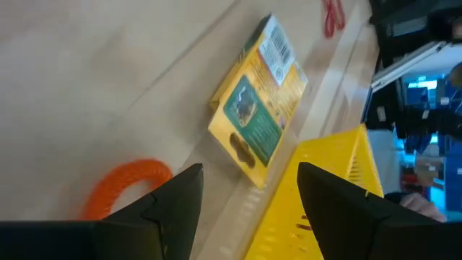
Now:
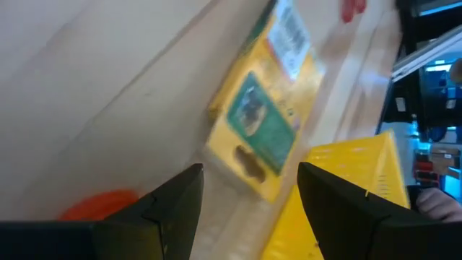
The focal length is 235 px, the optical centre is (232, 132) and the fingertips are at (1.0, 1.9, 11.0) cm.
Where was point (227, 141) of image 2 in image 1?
[223, 129]
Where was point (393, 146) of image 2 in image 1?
[365, 138]
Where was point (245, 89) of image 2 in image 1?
[239, 89]
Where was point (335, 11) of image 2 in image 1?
[318, 27]
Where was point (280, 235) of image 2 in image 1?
[271, 221]
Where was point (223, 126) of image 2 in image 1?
[221, 116]
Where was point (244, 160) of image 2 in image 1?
[236, 146]
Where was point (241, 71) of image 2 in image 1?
[236, 75]
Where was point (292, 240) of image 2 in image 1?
[282, 226]
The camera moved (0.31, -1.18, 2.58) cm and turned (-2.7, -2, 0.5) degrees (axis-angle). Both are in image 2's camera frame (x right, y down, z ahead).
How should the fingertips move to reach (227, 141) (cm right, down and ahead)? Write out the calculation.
In image 1: (223, 129)
Lens distortion: small
Without the rotation = (223, 129) rotated by (2.7, 2, -0.5) degrees = (231, 118)
Disparity in y = 118 - 141 = -23 px
Pixels from centre = 118 - 132 = -14 px
Depth = (focal length * move down - pixels from centre * move ahead) / disparity = (235 * (-1.18) - (-14) * 2.58) / (-23) = (-277.3 - (-36.12)) / (-23) = -241.18 / (-23) = 10.5 cm
Right of the camera = (x - centre x) * depth / focal length = (227 - 232) * 10.5 / 235 = -0.2 cm
Down from the camera = (y - centre y) * depth / focal length = (141 - 132) * 10.5 / 235 = 0.4 cm
From the fingertips = (right, down, depth) - fingertips = (-0.2, 0.4, 10.5) - (1.0, 1.9, 11.0) = (-1.2, -1.5, -0.5) cm
Between the fingers? maybe
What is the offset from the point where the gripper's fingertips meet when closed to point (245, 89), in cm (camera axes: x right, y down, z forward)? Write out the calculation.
In image 1: (239, 89)
Lens distortion: small, but the point shifts too little to triangulate reliably
Depth: about 12.3 cm
Right of the camera = (x - centre x) * depth / focal length = (245 - 232) * 12.3 / 235 = 0.7 cm
Down from the camera = (y - centre y) * depth / focal length = (89 - 132) * 12.3 / 235 = -2.3 cm
From the fingertips = (right, down, depth) - fingertips = (0.7, -2.3, 12.3) - (1.0, 1.9, 11.0) = (-0.3, -4.2, 1.3) cm
Between the fingers? no
